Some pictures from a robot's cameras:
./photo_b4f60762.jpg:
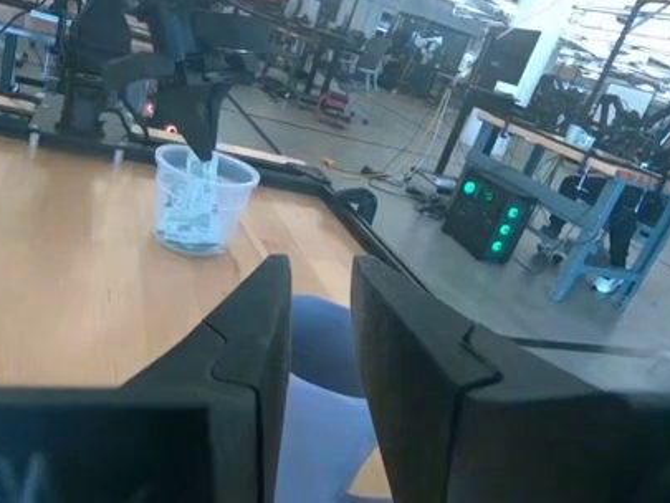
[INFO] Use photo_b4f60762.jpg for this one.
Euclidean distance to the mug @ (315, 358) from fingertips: 22 cm
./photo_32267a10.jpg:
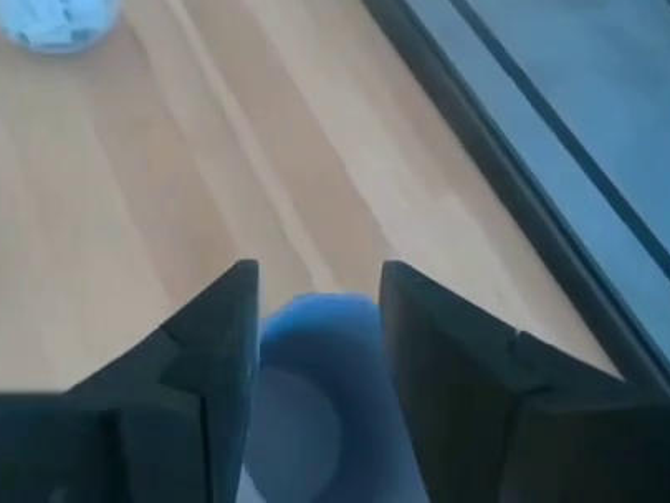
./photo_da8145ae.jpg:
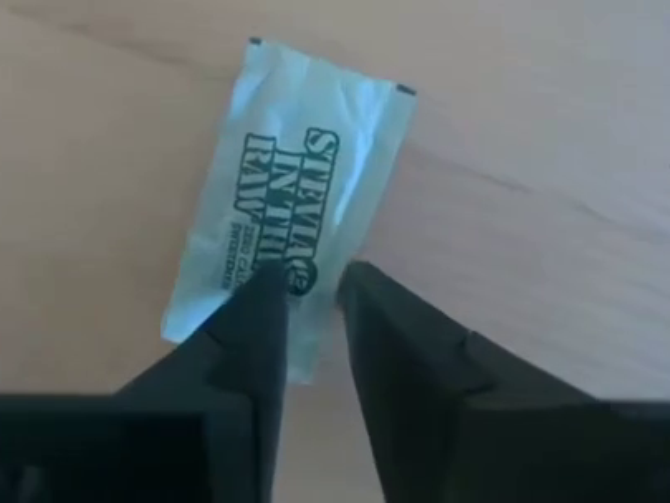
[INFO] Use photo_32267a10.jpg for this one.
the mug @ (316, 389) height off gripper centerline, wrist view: 13 cm down
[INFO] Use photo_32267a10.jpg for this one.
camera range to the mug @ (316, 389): 27 cm
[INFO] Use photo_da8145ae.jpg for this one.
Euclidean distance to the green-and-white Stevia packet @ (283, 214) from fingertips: 2 cm
